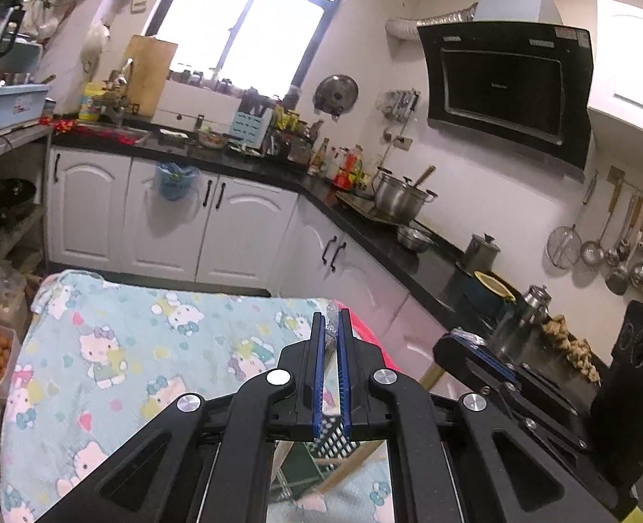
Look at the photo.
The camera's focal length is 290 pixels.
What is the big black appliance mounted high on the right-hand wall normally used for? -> It is a range hood, used to draw away smoke, steam and smells from cooking.
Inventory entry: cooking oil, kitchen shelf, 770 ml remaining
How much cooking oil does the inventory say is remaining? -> The inventory says 770 ml of cooking oil is remaining.
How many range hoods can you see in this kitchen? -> Just one.
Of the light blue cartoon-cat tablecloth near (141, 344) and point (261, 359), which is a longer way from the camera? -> Point (261, 359).
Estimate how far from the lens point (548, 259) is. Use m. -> 0.858 metres.
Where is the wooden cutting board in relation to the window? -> The wooden cutting board is leaning against the wall just to the left of the window.
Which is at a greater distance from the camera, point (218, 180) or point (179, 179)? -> Point (218, 180).
